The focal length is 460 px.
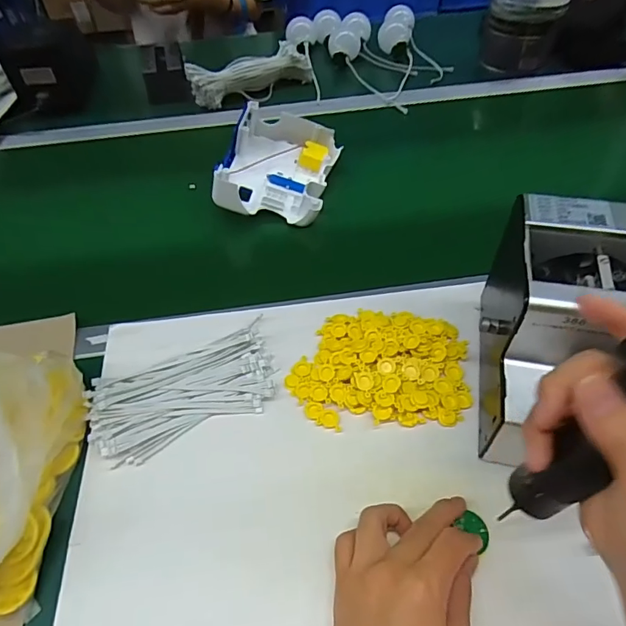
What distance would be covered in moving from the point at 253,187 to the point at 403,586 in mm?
488

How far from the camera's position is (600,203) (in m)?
0.370

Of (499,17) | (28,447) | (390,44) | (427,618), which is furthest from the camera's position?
(390,44)

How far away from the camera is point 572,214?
14.45 inches

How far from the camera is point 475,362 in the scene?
1.482ft

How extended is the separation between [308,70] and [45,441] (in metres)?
0.725

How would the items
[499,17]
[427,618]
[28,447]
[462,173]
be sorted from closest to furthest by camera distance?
[427,618] < [28,447] < [499,17] < [462,173]

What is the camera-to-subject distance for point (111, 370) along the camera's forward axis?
18.38 inches

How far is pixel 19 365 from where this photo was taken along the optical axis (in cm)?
35.2

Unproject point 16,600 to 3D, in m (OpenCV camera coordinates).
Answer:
(-0.214, 0.207, 0.335)

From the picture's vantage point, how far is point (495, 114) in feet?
3.023

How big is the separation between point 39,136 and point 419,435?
79.1 cm

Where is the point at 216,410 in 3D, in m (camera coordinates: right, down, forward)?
(-0.090, 0.091, 0.431)

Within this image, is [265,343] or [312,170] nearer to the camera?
[265,343]

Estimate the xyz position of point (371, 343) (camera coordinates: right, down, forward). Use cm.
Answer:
(5.7, 2.9, 45.4)

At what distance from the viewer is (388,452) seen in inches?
16.02

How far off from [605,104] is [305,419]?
37.22 inches

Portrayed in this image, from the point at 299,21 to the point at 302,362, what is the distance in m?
0.750

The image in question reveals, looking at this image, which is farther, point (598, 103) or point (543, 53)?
point (598, 103)

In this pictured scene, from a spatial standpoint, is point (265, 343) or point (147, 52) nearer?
point (265, 343)

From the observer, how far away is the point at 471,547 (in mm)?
325

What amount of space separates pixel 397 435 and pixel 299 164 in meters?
0.415

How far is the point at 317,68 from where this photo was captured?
0.933 meters
